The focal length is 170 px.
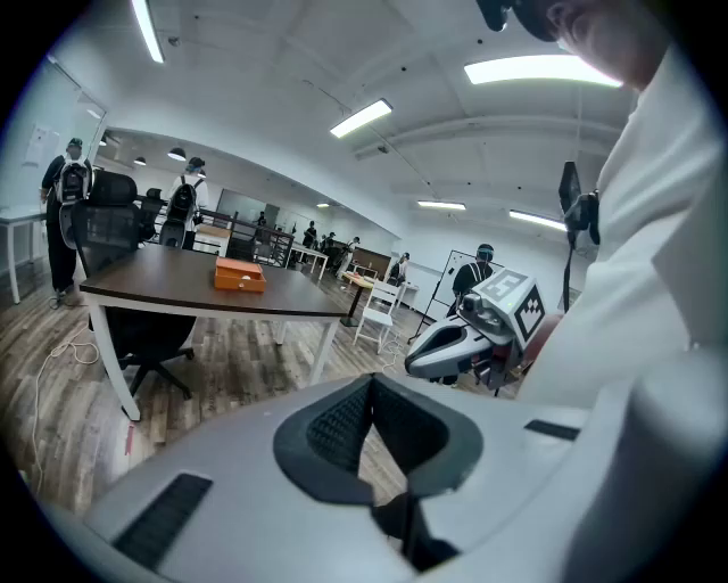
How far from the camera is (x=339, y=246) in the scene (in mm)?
5665

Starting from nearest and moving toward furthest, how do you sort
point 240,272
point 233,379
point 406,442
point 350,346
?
point 406,442 < point 240,272 < point 233,379 < point 350,346

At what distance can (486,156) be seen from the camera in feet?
6.988

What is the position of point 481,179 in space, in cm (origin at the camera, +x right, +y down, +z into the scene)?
(235.1, -227.4, 275.0)

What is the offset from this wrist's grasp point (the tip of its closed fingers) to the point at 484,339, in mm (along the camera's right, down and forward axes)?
(140, 9, 77)

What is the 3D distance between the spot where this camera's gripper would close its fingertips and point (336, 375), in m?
1.623

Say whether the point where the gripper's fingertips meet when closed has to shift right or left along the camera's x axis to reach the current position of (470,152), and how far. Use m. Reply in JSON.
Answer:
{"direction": "right", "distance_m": 1.789}

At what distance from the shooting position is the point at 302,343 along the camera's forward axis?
1.766 meters

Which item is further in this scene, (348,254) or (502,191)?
(348,254)

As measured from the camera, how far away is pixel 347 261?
5683mm

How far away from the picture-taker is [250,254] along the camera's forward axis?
3141 mm

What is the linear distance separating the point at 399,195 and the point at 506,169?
305.9 cm

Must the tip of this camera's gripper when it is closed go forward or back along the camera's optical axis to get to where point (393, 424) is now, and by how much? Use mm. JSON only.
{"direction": "back", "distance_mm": 28}

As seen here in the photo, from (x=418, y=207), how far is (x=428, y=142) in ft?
9.853

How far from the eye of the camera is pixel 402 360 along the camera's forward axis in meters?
2.196

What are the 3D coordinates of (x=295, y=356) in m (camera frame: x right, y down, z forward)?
(-0.682, 0.637, 1.521)

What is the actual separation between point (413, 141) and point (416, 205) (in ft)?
9.396

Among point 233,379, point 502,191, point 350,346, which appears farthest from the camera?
point 502,191

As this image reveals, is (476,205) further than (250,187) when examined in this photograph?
No

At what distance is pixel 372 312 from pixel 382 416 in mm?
2215

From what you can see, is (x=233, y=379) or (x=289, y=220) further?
(x=289, y=220)

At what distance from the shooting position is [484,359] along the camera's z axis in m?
0.189

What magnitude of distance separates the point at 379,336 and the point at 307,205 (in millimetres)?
5275

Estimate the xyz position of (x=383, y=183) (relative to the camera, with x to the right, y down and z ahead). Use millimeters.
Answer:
(512, -3115, 4520)

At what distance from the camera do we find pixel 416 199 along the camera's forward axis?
15.542 ft

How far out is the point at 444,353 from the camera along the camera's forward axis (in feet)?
0.678

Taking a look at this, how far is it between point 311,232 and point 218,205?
10.597ft
